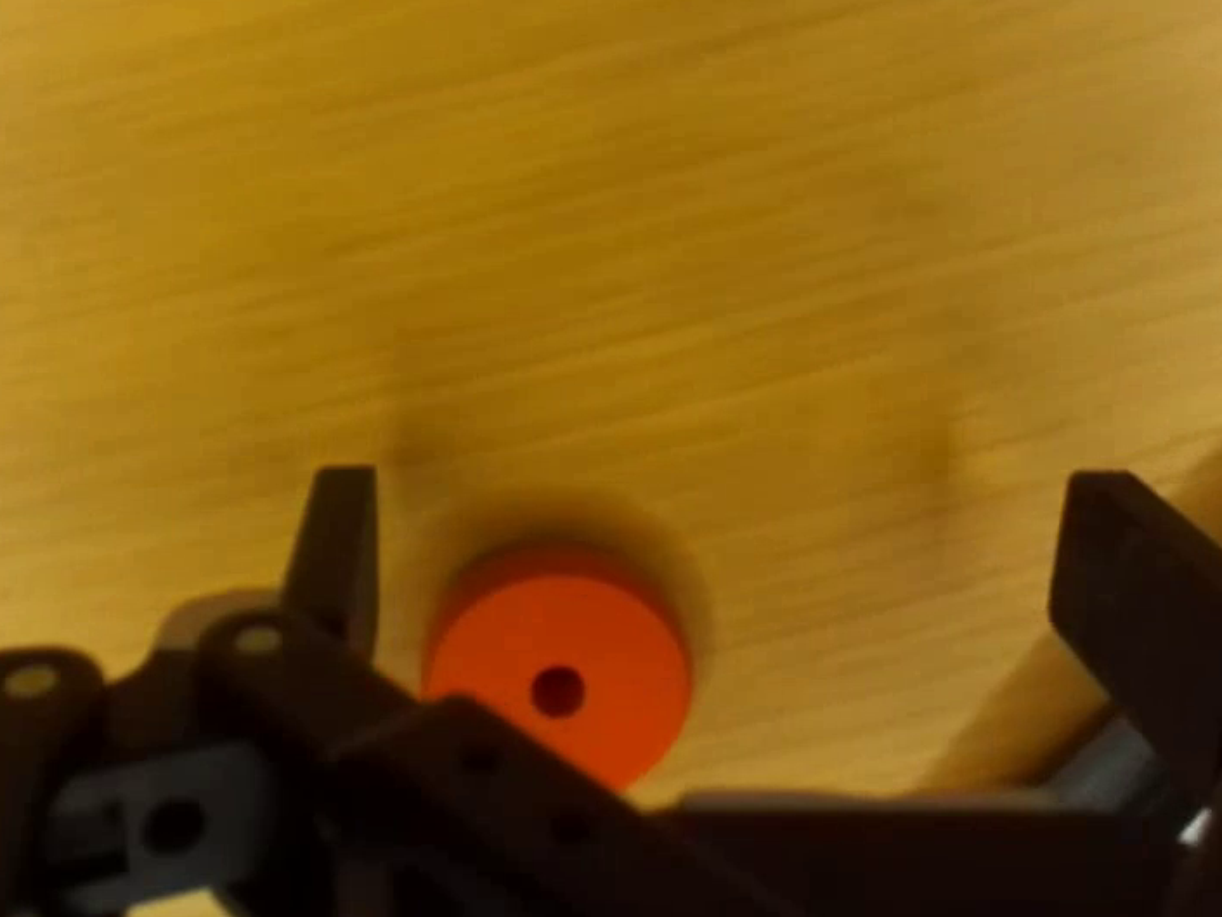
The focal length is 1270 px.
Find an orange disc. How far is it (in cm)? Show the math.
Location: (557, 640)
Opposite edges: (449, 593), (686, 708)
Span in the image = sqrt((686 - 449)^2 + (708 - 593)^2) = 263 px
Actual span: about 3.5 cm
Distance from the camera = focal length * actual span / span in the image = 1270 * 3.5 / 263 = 16.9 cm
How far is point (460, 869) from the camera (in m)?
0.083
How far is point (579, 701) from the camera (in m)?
0.171
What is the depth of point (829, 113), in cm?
16.2
